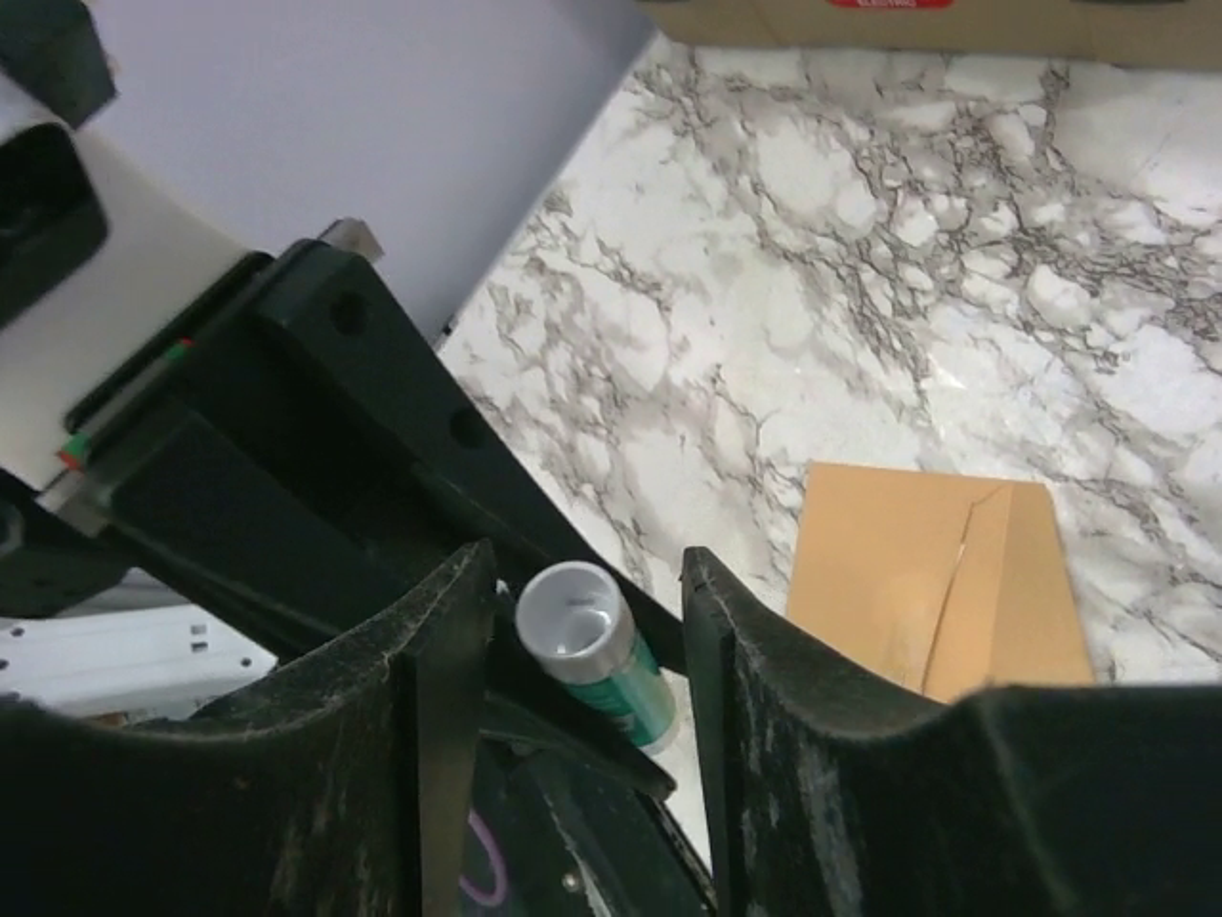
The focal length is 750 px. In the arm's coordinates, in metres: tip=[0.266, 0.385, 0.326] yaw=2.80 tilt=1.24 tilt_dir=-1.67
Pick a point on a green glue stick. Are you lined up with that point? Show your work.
Green glue stick: at (575, 619)
Spot straight below the gripper: (587, 562)
Offset right in the picture ~ 0.002 m
Offset up in the picture ~ -0.011 m
Picture right, in the arm's axes = (cos(yaw), sin(yaw)) = (cos(2.80), sin(2.80)) = (-0.942, 0.335)
Picture up, in the arm's axes = (-sin(yaw), cos(yaw)) = (-0.335, -0.942)
Move = offset right * picture right + offset up * picture up = 0.002 * (-0.942, 0.335) + (-0.011) * (-0.335, -0.942) = (0.002, 0.011) m
Goal = tip + move = (0.266, 0.385) + (0.002, 0.011) = (0.268, 0.396) m
Distance to move = sqrt(0.002**2 + 0.011**2) = 0.011 m
Lined up (within 0.02 m)? 0.011 < 0.02, so yes
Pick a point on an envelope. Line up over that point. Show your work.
Envelope: at (930, 577)
Spot straight below the gripper: (587, 562)
Offset right in the picture ~ -0.004 m
Offset up in the picture ~ 0.032 m
Picture right, in the arm's axes = (cos(yaw), sin(yaw)) = (cos(2.80), sin(2.80)) = (-0.942, 0.335)
Picture up, in the arm's axes = (-sin(yaw), cos(yaw)) = (-0.335, -0.942)
Move = offset right * picture right + offset up * picture up = -0.004 * (-0.942, 0.335) + 0.032 * (-0.335, -0.942) = (-0.007, -0.031) m
Goal = tip + move = (0.266, 0.385) + (-0.007, -0.031) = (0.259, 0.354) m
Distance to move = sqrt((-0.007)**2 + (-0.031)**2) = 0.032 m
Lined up before the move (within 0.02 m)? 0.032 >= 0.02, so no
